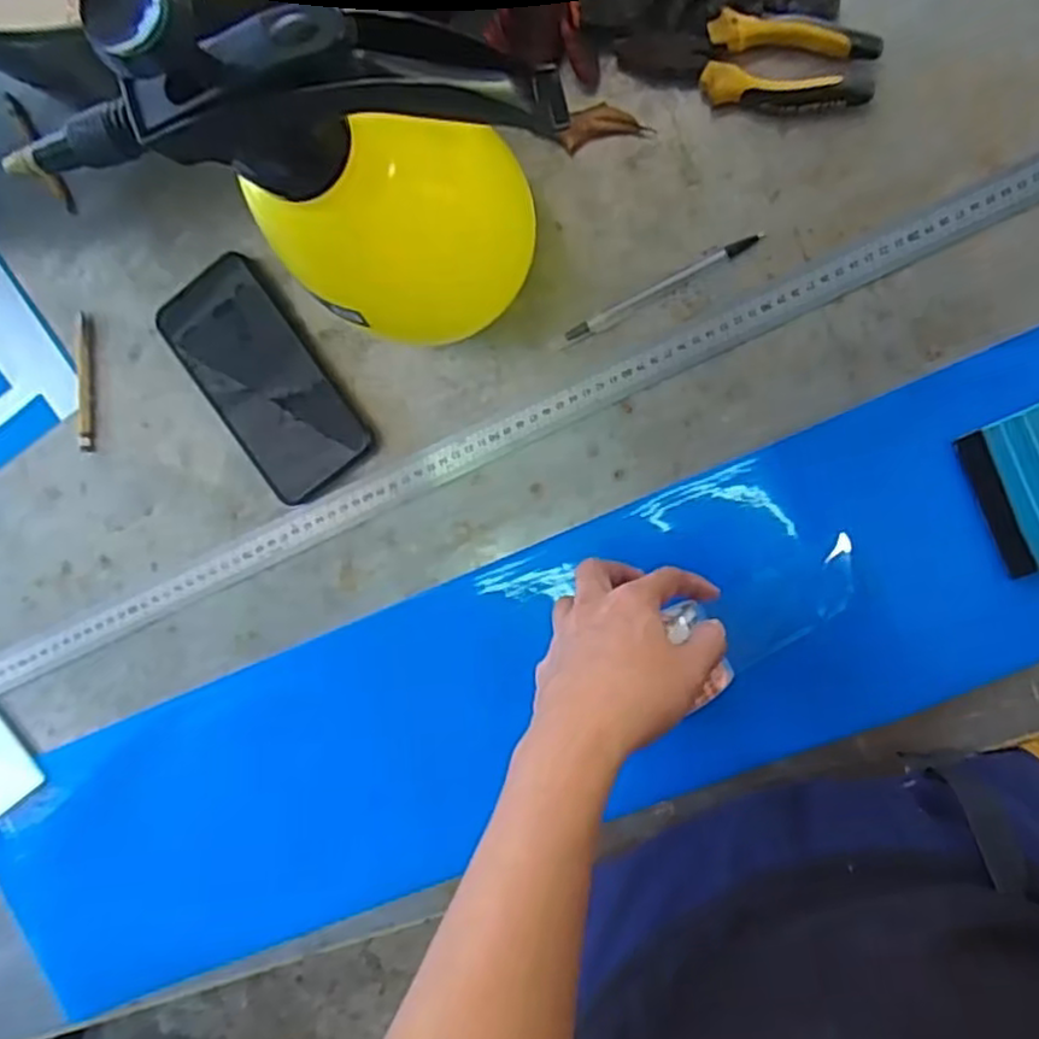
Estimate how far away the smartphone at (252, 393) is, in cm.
57.6
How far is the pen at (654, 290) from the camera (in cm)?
54.1
